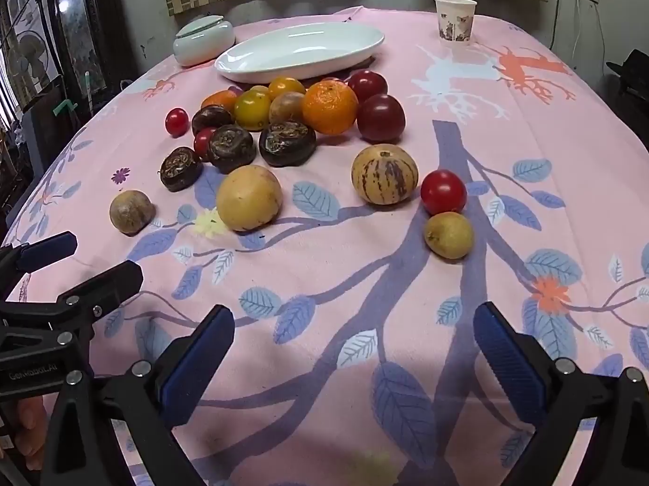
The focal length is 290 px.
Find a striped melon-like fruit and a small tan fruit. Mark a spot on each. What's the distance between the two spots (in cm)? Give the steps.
Striped melon-like fruit: pixel (383, 172), depth ≈ 16.7 cm
Small tan fruit: pixel (448, 233), depth ≈ 14.9 cm
Gap in the image plane ≈ 4.9 cm
Depth gap = 16.7 - 14.9 = 1.8 cm
Total distance = sqrt(gap in the image plane^2 + depth gap^2) = sqrt(4.9^2 + 1.8^2) = 5.2 cm
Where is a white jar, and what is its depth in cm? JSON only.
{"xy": [208, 37], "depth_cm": 42.9}
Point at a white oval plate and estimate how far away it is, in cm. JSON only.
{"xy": [315, 49], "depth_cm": 40.4}
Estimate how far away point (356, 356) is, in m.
0.13
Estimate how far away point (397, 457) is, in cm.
9.7
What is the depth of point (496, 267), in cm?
15.6
